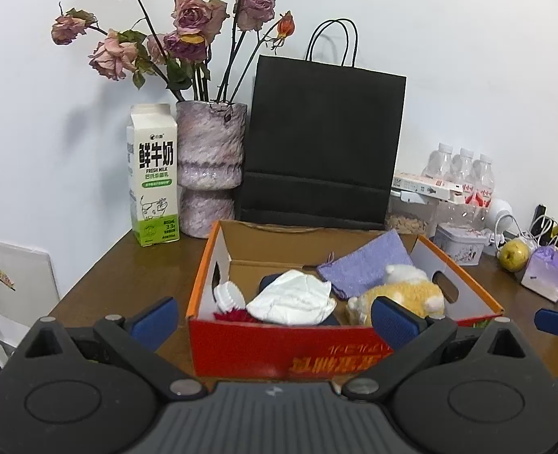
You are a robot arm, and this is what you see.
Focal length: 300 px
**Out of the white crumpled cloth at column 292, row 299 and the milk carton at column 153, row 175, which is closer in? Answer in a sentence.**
The nearer to the camera, of the white crumpled cloth at column 292, row 299 and the milk carton at column 153, row 175, is the white crumpled cloth.

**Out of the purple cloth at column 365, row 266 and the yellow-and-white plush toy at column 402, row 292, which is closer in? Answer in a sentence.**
The nearer to the camera, of the purple cloth at column 365, row 266 and the yellow-and-white plush toy at column 402, row 292, is the yellow-and-white plush toy.

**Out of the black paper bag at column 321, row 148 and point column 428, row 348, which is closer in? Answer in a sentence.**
The nearer to the camera, of the black paper bag at column 321, row 148 and point column 428, row 348, is point column 428, row 348.

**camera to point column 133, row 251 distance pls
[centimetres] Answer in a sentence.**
Point column 133, row 251 is at a depth of 45.5 centimetres.

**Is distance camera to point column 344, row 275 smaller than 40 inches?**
yes

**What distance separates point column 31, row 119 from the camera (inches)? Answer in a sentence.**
Point column 31, row 119 appears at a camera distance of 21.1 inches.

